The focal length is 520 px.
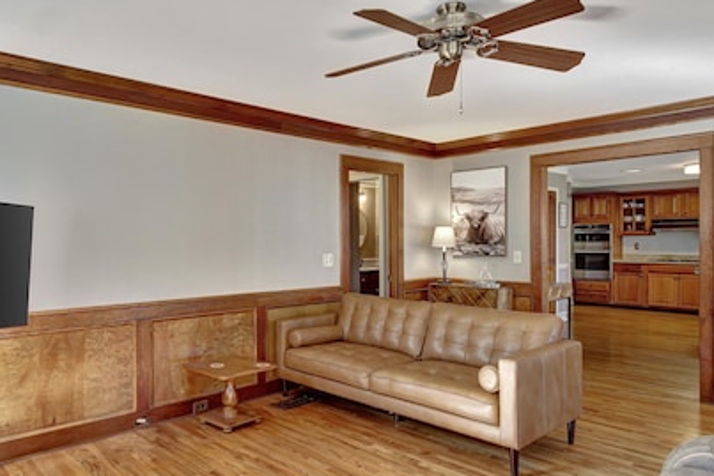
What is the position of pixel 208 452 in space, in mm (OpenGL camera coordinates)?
(-1002, -1430, -3318)

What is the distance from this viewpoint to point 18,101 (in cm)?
307

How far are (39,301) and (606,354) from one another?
20.5 ft

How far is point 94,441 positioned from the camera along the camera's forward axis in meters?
3.37

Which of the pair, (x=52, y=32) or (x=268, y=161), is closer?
(x=52, y=32)

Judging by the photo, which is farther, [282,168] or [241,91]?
[282,168]

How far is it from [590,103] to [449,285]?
2.47 m

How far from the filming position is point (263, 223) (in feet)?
15.2

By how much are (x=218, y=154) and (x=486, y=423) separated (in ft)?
9.35

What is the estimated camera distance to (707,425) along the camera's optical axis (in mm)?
4297

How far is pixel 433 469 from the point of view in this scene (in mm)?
3250

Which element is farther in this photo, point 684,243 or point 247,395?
point 684,243

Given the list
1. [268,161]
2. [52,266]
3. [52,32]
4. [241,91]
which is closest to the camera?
[52,32]

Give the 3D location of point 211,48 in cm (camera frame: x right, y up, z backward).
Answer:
(-89, 115, -304)

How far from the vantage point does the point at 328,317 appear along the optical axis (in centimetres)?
488

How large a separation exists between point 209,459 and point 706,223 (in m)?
4.49

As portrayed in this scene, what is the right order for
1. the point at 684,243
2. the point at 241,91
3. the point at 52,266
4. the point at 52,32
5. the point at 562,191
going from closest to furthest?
1. the point at 52,32
2. the point at 52,266
3. the point at 241,91
4. the point at 562,191
5. the point at 684,243

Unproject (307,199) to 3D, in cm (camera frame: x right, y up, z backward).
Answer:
(-51, 38, -505)

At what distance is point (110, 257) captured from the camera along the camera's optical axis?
3.52 metres

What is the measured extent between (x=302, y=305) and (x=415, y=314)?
45.5 inches

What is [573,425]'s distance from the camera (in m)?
3.82

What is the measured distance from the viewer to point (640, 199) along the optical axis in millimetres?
10818

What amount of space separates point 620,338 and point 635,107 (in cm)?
392
